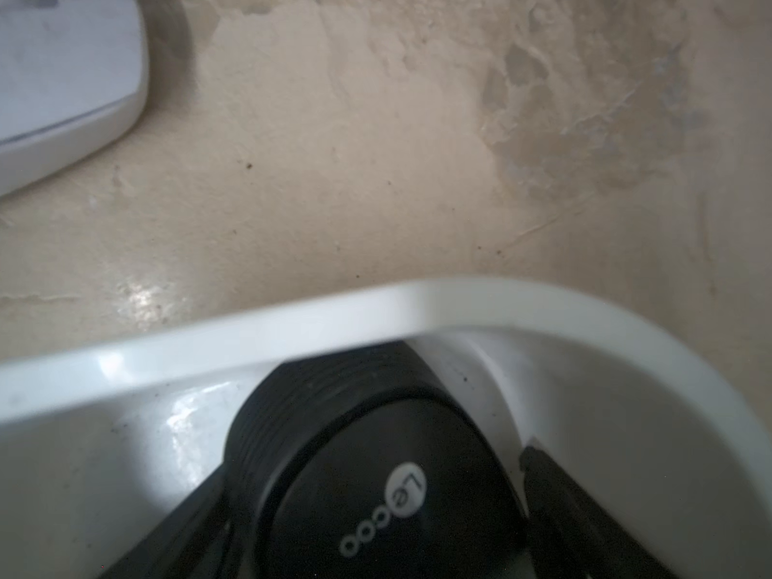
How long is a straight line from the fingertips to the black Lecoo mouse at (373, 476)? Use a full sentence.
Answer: The gap from the gripper tips to the black Lecoo mouse at (373, 476) is around 34 mm.
